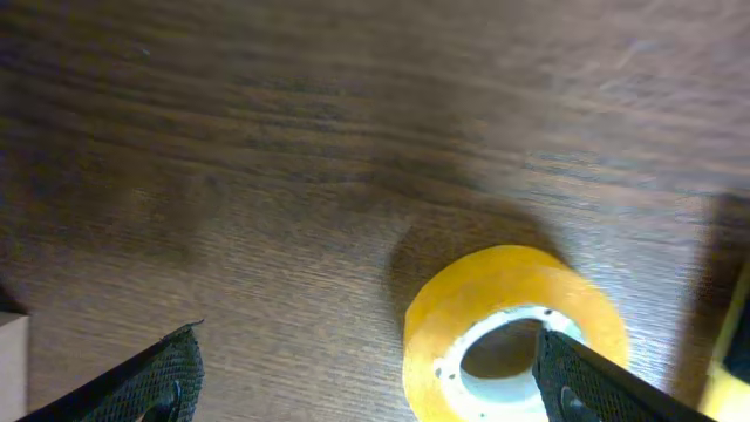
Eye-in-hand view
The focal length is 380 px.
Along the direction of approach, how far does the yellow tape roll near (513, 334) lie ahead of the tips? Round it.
Still 2 cm.
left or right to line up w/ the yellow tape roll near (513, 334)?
Hmm, right.
